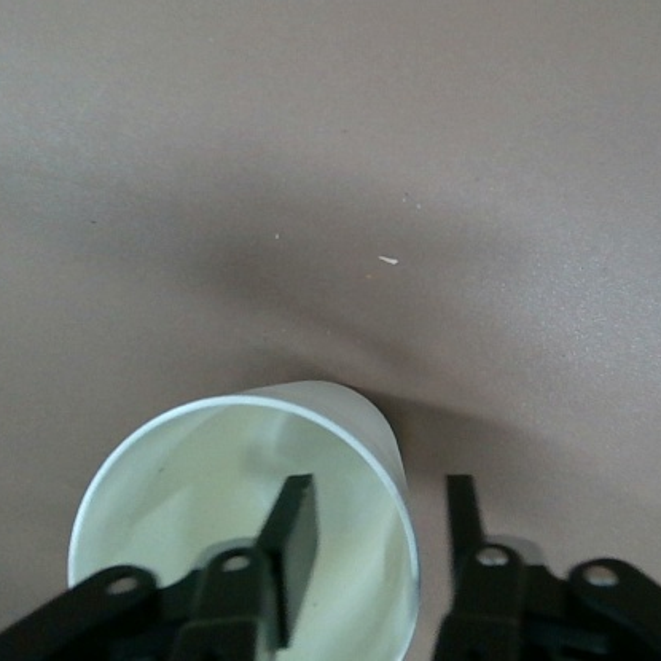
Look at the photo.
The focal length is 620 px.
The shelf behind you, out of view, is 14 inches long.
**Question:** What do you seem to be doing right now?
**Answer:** I seem to be grasping or releasing a cup by its rim.

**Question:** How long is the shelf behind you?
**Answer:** The shelf behind me is 14 inches long.

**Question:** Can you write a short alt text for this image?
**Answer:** A white cup sits between a robot's black gripper fingers, with one finger reaching over its opening.

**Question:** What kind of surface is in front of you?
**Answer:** A plain, brownish-grey surface with a few specks

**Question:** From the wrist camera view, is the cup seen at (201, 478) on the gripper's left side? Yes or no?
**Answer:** Yes

